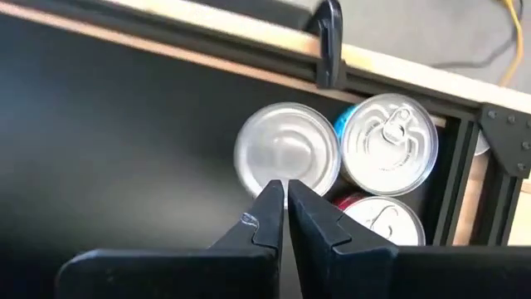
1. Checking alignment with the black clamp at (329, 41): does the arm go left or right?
Right
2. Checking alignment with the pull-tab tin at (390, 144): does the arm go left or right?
Right
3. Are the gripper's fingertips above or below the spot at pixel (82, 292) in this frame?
Above
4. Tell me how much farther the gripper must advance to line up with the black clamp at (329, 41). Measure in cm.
14.7 cm
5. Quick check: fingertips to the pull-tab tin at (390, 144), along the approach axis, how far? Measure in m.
0.122 m
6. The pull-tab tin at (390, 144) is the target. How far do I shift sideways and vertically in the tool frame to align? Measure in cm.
Right 9.6 cm and down 2.0 cm
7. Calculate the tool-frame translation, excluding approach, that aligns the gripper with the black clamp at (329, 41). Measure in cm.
Right 4.3 cm and up 6.2 cm
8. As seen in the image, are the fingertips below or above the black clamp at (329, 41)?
Below
